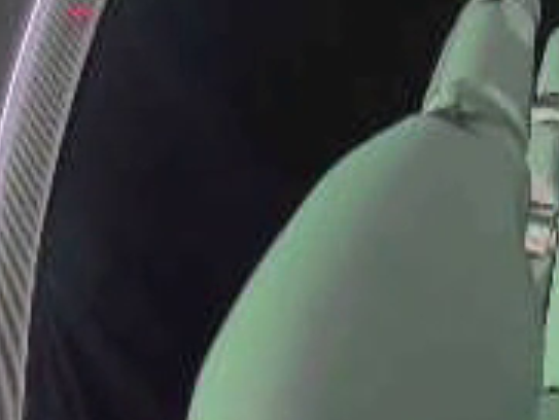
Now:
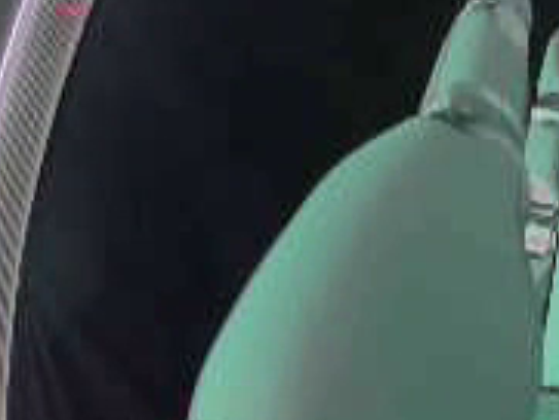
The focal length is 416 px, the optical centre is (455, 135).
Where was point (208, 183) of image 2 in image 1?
[219, 181]
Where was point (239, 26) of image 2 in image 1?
[249, 23]
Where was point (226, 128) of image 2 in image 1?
[237, 125]
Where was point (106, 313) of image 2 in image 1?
[119, 311]
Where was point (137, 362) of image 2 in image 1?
[150, 360]
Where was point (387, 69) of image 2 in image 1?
[398, 63]
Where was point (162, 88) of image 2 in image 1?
[173, 86]
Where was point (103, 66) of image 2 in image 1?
[114, 66]
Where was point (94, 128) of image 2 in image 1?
[106, 127]
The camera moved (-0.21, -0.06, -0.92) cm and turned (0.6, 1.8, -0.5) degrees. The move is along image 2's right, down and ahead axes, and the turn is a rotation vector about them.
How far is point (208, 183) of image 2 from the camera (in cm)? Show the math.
Match in image 1: (219, 181)
Lens distortion: too large to triangulate
Estimated depth ≈ 80.1 cm
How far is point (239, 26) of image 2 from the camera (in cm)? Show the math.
Match in image 1: (249, 23)
Lens distortion: too large to triangulate
Estimated depth ≈ 87.1 cm
